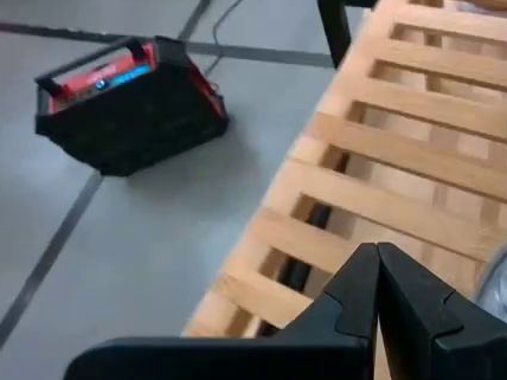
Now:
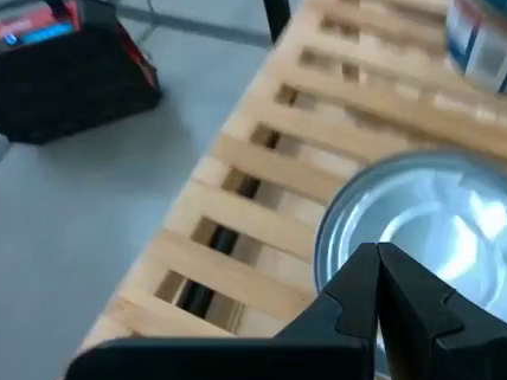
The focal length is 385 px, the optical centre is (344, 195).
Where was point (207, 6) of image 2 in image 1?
[267, 33]
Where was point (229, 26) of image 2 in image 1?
[288, 50]
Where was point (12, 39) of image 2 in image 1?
[101, 84]
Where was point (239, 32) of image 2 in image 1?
[300, 55]
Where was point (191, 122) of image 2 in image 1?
[257, 146]
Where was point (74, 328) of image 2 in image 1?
hidden
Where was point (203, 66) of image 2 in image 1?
[266, 91]
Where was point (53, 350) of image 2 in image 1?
hidden
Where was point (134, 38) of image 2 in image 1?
[202, 71]
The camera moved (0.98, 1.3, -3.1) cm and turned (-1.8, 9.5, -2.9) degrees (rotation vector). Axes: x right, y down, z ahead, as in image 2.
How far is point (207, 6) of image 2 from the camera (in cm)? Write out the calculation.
Same point in image 1: (267, 33)
Lens distortion: small
Corrected for the turn = (267, 33) rotated by (1.8, -9.5, 2.9) degrees = (205, 5)
Parallax in x = 205 − 207 = -2 px, too small to triangulate
Depth by eye ≈ 167.4 cm
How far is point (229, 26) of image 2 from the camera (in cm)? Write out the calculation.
Same point in image 1: (288, 50)
Lens distortion: small
Corrected for the turn = (288, 50) rotated by (1.8, -9.5, 2.9) degrees = (228, 26)
Parallax in x = 228 − 229 = -1 px, too small to triangulate
Depth by eye ≈ 161.9 cm
